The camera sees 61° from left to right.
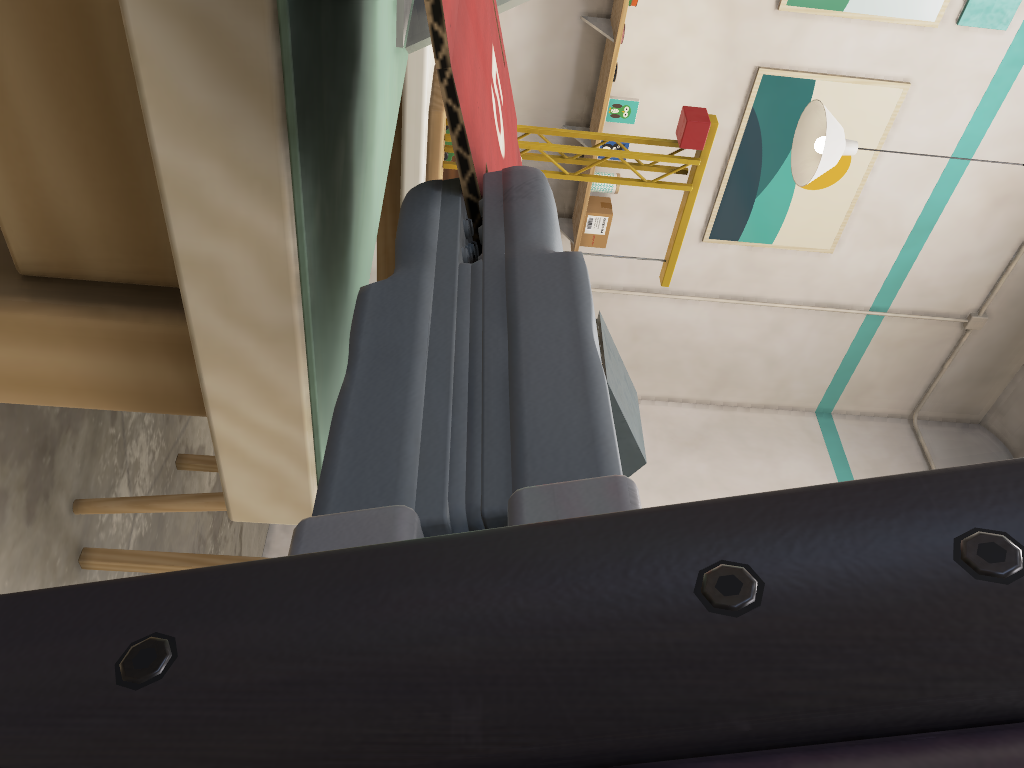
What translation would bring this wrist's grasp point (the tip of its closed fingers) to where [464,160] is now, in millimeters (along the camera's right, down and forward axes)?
(-3, -10, -18)

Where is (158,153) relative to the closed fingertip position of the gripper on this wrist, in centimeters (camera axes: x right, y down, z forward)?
(-6.2, -1.9, 1.2)

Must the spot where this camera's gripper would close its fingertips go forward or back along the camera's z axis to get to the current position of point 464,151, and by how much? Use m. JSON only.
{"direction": "back", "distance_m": 0.019}

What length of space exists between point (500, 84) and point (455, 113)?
0.103 m

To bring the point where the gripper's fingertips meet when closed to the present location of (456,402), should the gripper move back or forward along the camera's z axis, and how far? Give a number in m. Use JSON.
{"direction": "back", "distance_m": 0.053}

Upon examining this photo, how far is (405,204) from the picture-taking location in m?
0.138

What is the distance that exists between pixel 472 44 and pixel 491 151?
1.9cm

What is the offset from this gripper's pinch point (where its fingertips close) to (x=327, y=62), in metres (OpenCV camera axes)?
(-0.036, -0.046, 0.038)

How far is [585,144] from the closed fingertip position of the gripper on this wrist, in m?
3.976

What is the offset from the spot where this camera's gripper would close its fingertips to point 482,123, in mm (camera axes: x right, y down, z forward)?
(-1, -23, 5)

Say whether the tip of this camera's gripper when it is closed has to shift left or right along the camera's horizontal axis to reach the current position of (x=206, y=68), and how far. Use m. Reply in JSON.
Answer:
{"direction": "left", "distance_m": 0.049}

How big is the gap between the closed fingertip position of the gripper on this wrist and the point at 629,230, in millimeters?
4456

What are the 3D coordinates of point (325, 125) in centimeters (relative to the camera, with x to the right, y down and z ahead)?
(-4.1, -5.7, 19.4)

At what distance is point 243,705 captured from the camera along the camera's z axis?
0.200 feet

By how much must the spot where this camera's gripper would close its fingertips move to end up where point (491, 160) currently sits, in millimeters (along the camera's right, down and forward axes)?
(0, -18, 12)

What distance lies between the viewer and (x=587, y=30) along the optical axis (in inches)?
147.54

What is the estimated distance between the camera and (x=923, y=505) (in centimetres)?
6.4

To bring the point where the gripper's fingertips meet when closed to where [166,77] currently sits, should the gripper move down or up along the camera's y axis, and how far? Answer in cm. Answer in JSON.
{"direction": "up", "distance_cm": 3.0}

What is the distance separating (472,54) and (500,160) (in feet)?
0.108

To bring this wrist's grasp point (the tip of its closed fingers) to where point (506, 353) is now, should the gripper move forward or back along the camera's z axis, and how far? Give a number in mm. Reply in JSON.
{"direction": "back", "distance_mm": 48}
